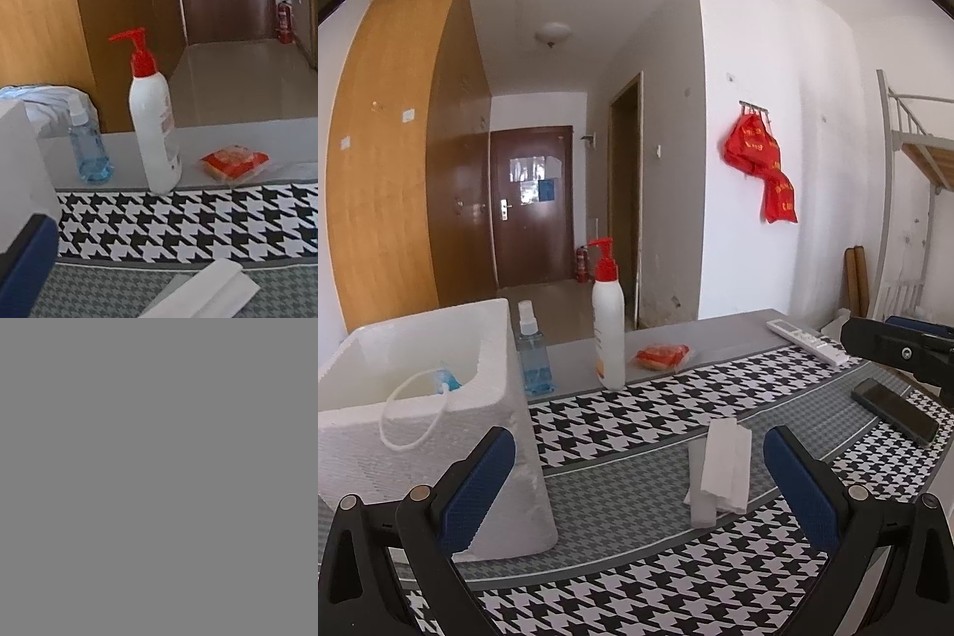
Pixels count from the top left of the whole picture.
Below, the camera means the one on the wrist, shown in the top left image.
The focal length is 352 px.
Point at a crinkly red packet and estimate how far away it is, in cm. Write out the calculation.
Position in the image: (233, 164)
Opposite edges: (204, 169), (268, 156)
Size in pixels = sqrt((268 - 204)**2 + (169 - 156)**2) = 65 px
True size ~ 8.3 cm
Depth = focal length * true size / size in pixels = 352 * 8.3 / 65 = 44.9 cm
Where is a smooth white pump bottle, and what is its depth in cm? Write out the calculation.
Position in the image: (152, 127)
Opposite edges: (130, 116), (171, 105)
Size in pixels = sqrt((171 - 130)**2 + (116 - 105)**2) = 42 px
True size ~ 5.0 cm
Depth = focal length * true size / size in pixels = 352 * 5.0 / 42 = 41.9 cm
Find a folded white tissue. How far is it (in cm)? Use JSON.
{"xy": [183, 313], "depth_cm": 25.6}
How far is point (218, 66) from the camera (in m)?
3.14
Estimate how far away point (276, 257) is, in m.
0.32
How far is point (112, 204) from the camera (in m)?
0.43
